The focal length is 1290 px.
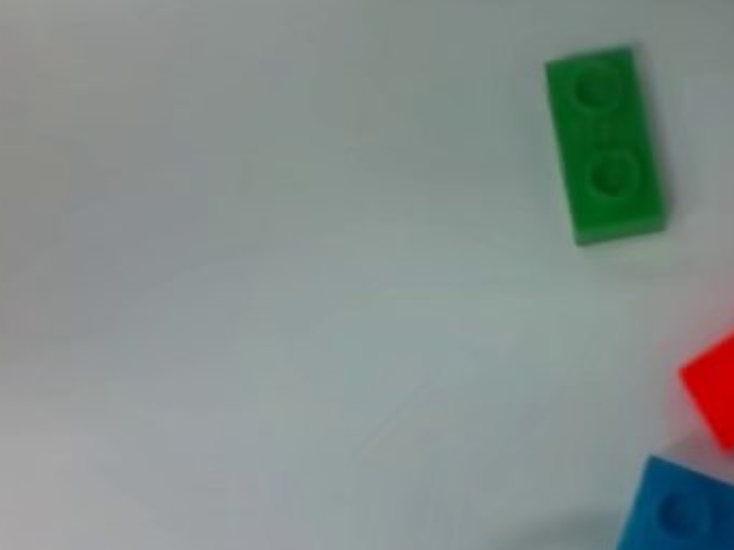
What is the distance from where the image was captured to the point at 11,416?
24.0 centimetres

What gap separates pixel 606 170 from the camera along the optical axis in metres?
0.220

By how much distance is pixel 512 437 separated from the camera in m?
0.221

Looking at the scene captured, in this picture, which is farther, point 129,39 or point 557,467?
point 129,39

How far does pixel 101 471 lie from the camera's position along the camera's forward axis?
234 millimetres

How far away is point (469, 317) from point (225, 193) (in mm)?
52

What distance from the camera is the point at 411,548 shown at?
22.0 centimetres

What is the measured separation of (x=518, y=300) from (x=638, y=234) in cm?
2.4

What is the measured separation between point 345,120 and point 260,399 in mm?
54

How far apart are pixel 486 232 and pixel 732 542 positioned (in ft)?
0.227

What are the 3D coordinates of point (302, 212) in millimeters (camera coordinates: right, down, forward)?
(-12, -11, 239)

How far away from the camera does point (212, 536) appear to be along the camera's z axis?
22.7cm

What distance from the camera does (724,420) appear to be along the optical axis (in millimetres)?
206

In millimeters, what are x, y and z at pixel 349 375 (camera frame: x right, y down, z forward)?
(-3, 18, 230)

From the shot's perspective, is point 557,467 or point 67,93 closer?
point 557,467

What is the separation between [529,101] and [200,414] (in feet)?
0.268

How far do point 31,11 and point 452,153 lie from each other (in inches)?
3.47

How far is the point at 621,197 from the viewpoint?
0.216 metres

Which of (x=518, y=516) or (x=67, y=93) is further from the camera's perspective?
(x=67, y=93)

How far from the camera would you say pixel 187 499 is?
23.0cm

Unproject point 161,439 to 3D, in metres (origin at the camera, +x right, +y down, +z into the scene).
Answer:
(-0.036, 0.029, 0.234)
